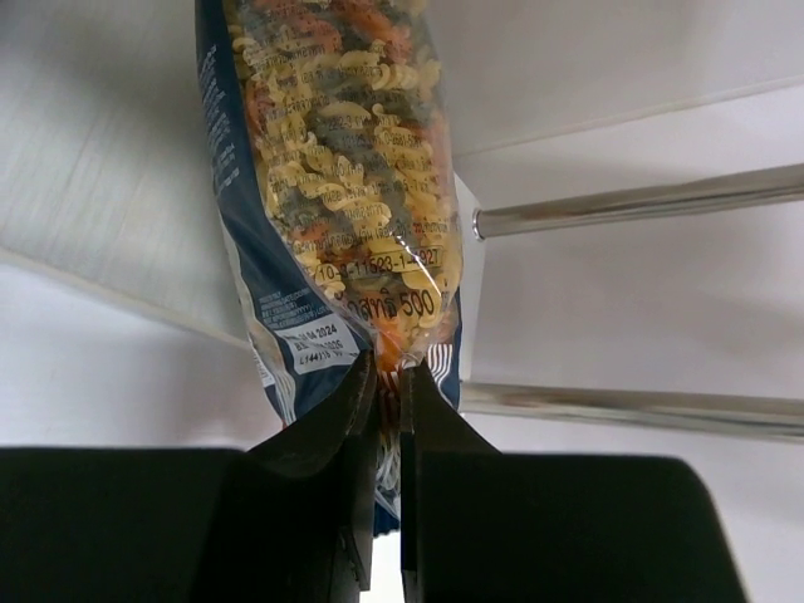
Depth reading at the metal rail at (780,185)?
33.3 centimeters
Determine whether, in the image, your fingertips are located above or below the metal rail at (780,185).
below
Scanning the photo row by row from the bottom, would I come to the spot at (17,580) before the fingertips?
yes
